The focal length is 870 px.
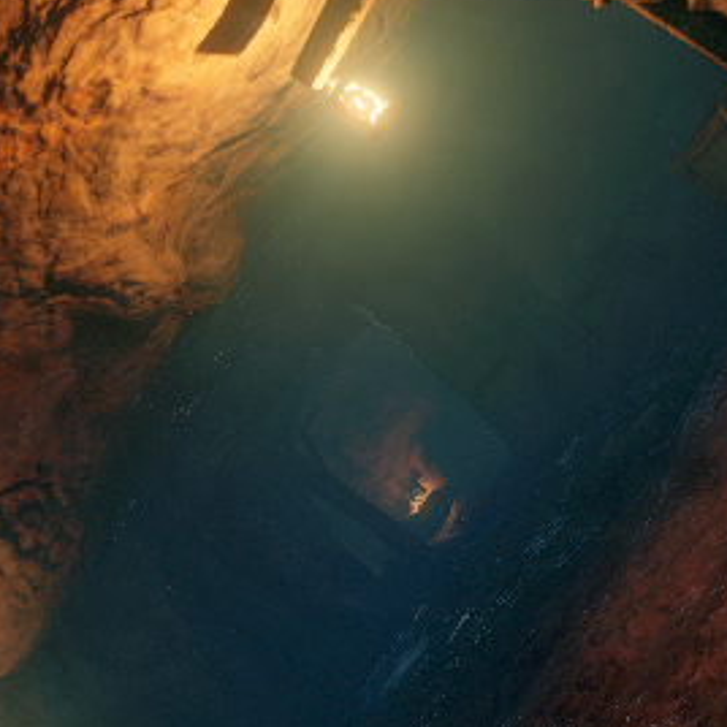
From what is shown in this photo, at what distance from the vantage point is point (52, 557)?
9.71 metres

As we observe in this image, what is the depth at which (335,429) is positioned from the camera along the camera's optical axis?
977 inches

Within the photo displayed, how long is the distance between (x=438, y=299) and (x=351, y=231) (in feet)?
5.69

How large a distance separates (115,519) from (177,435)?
2.86 metres

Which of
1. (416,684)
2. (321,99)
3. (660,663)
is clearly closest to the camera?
(660,663)

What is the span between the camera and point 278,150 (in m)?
8.86

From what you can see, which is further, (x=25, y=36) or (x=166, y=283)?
(x=166, y=283)

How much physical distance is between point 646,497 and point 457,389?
6.04 m

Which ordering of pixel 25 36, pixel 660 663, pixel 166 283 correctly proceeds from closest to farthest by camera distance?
pixel 25 36, pixel 660 663, pixel 166 283

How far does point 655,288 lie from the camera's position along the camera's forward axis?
45.0ft

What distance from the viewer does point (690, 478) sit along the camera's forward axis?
8.13 metres

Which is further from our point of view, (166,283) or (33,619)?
(33,619)

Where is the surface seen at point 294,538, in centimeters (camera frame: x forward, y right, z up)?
(1801, -150, -374)

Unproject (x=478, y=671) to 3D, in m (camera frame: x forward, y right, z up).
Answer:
(8.76, 1.16, -3.17)

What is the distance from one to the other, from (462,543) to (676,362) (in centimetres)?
627

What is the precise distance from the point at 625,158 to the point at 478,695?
336 inches

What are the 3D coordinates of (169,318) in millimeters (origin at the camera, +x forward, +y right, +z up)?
(8699, -1975, 422)

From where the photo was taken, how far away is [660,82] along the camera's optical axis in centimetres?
1332

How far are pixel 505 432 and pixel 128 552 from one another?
265 inches

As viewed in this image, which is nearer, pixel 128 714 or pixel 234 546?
pixel 128 714

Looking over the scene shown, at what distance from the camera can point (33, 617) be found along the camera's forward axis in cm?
997

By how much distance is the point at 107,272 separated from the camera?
272 inches

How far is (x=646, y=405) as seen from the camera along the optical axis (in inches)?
452
